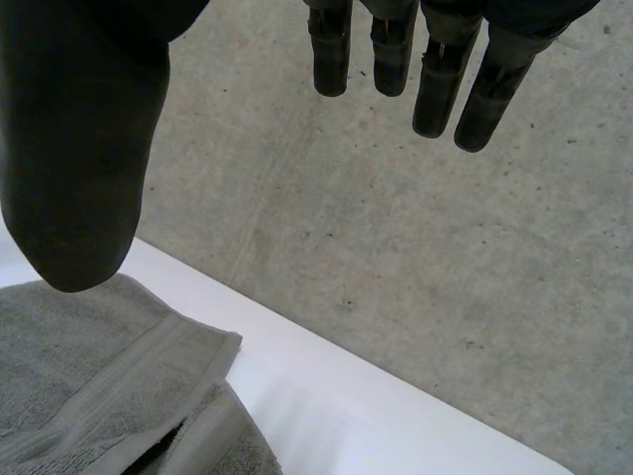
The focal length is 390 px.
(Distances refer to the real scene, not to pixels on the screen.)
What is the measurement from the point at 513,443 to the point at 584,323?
21.7 cm

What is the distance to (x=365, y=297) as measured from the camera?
2.175ft

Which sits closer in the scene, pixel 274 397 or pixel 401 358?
pixel 274 397

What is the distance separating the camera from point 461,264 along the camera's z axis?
62.0cm

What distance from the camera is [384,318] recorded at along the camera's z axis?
25.96 inches

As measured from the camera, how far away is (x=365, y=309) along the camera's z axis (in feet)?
2.18

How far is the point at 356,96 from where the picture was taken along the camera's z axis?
629 millimetres

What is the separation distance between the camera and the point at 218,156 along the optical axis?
696 millimetres

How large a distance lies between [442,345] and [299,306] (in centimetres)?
24.6

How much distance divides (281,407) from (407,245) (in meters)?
0.31

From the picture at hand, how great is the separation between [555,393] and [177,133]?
2.512 ft

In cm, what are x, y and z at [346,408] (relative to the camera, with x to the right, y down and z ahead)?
(4.1, 23.3, 53.6)

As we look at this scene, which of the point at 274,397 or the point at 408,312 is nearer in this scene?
the point at 274,397

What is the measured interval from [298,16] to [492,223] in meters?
0.45

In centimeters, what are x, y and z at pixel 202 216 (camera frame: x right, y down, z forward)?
(-20.8, -3.9, 71.7)

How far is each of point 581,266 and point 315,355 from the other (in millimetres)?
423

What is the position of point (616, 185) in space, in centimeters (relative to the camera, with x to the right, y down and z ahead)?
(42.9, -7.5, 55.9)

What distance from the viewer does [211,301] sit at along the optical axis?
64.8 cm

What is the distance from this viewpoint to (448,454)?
518 mm

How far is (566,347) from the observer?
0.60m
